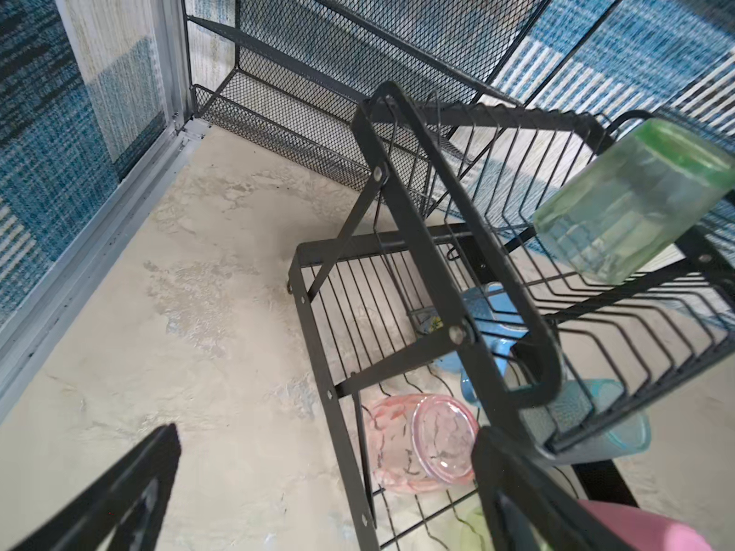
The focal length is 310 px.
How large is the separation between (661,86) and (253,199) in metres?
0.532

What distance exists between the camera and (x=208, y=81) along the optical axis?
43.3cm

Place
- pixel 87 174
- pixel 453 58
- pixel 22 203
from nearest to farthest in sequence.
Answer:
pixel 22 203
pixel 87 174
pixel 453 58

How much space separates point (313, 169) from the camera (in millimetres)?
494

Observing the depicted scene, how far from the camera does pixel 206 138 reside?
44.6cm

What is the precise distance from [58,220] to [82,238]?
32 millimetres

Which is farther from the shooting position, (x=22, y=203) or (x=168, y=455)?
(x=22, y=203)

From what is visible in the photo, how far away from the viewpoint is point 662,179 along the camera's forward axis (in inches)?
8.89

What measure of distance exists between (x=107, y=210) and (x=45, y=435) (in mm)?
258

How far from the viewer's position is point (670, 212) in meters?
0.232

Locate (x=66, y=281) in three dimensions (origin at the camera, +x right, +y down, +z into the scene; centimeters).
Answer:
(-34.3, 0.6, 30.9)

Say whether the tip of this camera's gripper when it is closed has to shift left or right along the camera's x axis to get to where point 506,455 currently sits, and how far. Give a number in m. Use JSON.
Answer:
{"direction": "right", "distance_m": 0.047}

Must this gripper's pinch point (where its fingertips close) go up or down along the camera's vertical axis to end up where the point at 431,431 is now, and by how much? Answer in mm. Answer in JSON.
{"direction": "down", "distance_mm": 71}

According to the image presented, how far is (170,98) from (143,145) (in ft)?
0.278

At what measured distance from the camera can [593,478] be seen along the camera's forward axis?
15.59 inches

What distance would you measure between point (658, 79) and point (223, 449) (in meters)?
0.628

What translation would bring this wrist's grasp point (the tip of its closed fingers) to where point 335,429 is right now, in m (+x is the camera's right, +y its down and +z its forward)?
(-0.021, 0.090, 0.203)

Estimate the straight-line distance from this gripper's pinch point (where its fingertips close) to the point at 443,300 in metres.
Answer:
0.086

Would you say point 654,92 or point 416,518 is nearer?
point 416,518

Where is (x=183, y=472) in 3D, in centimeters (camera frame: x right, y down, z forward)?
(-16.8, 16.8, 26.4)

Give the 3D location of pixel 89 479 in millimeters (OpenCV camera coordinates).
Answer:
(-236, 163, 236)

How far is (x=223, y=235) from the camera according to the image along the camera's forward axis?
0.383m

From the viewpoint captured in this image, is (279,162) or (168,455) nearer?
(168,455)

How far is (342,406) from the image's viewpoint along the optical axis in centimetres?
32.7

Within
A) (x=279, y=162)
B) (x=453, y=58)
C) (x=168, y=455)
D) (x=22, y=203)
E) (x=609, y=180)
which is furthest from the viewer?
(x=279, y=162)

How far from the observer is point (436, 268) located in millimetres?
160

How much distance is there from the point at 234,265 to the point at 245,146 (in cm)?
20.8
